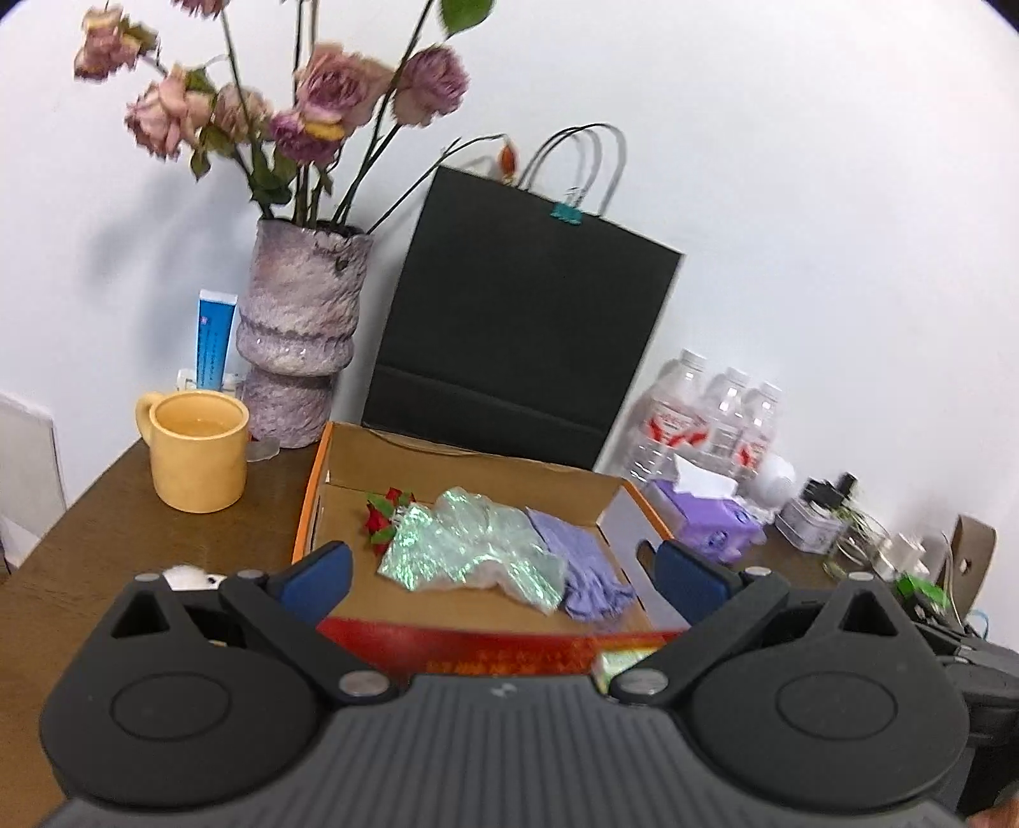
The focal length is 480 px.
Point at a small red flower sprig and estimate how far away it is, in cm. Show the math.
Position in the image: (384, 512)
Endpoints: (367, 539), (396, 488)
Span in the image = √((396 - 367)² + (539 - 488)²) = 59 px
Physical span ≈ 5.1 cm
Depth = focal length × physical span / span in the image = 480 × 5.1 / 59 = 41.5 cm
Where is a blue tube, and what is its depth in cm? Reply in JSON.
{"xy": [213, 338], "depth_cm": 43.8}
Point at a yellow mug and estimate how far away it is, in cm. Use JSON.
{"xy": [198, 449], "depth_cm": 32.3}
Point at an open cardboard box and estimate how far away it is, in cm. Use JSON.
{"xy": [446, 464], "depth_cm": 46.5}
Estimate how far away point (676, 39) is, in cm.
41.1
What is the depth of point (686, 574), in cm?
11.9
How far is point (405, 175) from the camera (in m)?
0.471
